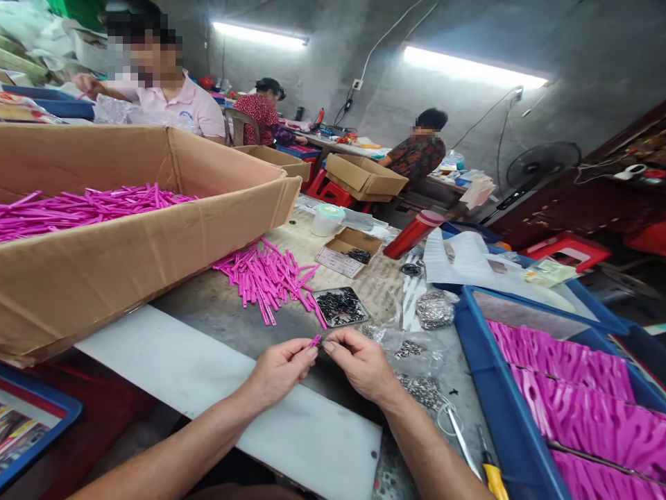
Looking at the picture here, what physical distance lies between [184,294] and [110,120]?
627 mm

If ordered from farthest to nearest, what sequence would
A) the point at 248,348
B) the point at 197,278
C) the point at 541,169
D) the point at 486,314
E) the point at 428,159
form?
the point at 541,169
the point at 428,159
the point at 486,314
the point at 197,278
the point at 248,348

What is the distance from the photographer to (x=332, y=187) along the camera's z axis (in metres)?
1.610

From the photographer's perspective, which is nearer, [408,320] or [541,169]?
[408,320]

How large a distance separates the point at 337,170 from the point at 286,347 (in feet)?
4.973

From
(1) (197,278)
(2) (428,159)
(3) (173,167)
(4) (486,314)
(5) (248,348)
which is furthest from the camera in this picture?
(2) (428,159)

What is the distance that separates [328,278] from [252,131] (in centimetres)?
213.7

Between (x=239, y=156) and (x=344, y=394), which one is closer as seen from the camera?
(x=344, y=394)

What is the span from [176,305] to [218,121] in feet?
4.009

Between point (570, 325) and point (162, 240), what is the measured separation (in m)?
0.819

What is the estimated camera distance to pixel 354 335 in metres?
0.277

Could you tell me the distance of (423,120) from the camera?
168.6 centimetres

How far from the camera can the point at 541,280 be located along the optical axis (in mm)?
772

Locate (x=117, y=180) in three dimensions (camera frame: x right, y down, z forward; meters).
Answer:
(-0.455, -0.196, 0.398)

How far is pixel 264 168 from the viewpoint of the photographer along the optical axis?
410 mm

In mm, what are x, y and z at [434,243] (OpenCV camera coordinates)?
(292, -25, 682)

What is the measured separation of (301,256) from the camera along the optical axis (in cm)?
53.9

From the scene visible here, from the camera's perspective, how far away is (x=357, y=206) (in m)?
2.267

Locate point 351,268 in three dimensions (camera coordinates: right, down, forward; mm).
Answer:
(39, 57, 512)

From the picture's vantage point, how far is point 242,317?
1.146 feet

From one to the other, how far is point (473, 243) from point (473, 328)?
1.240ft

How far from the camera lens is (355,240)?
0.640m

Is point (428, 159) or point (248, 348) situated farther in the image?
point (428, 159)
